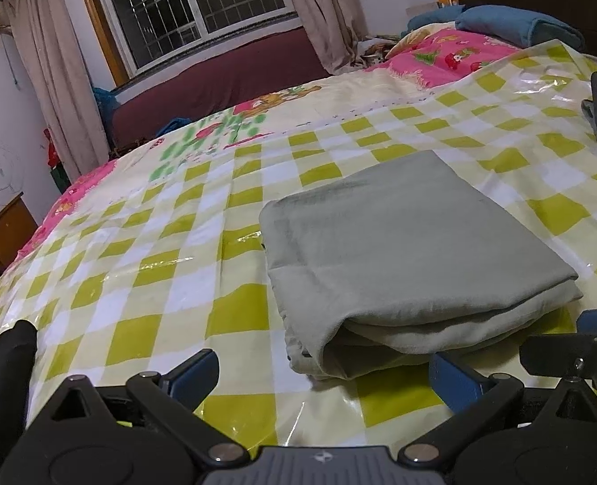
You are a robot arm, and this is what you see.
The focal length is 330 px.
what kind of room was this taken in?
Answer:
looks like a bedroom
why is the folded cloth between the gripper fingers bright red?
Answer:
It isn't red, the folded cloth is a plain grey.
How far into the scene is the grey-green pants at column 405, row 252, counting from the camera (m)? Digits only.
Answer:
0.23
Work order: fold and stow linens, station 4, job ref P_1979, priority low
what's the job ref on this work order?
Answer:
P_1979
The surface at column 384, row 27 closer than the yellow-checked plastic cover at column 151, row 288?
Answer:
No.
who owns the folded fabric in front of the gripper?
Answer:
can't tell from the photo
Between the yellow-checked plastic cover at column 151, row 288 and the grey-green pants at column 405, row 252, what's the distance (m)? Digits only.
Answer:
0.27
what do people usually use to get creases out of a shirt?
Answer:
an iron or a steamer
